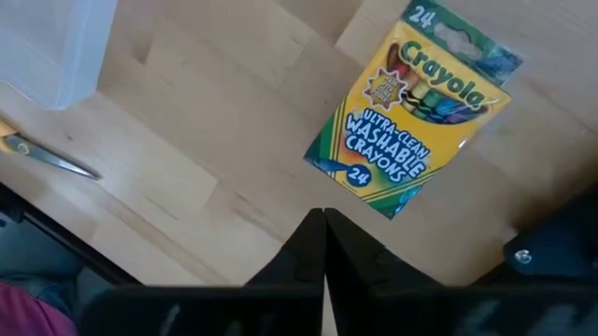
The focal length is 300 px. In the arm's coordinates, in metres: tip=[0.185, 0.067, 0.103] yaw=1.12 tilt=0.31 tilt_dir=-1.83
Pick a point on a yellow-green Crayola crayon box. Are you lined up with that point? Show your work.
Yellow-green Crayola crayon box: pixel (412, 109)
Spot straight below the gripper: (358, 144)
Error right in the picture: about 0.027 m
Error up in the picture: about 0.024 m
Picture right, in the arm's axes = (cos(yaw), sin(yaw)) = (cos(1.12), sin(1.12)) = (0.436, 0.900)
Picture up, in the arm's axes = (-sin(yaw), cos(yaw)) = (-0.900, 0.436)
Move = error right * picture right + error up * picture up = 0.027 * (0.436, 0.900) + 0.024 * (-0.900, 0.436) = (-0.010, 0.035) m
Goal = tip + move = (0.185, 0.067) + (-0.010, 0.035) = (0.175, 0.102) m
Length of the move = sqrt((-0.010)^2 + 0.035^2) = 0.036 m
Lined up (within 0.02 m)? 0.036 >= 0.02, so no
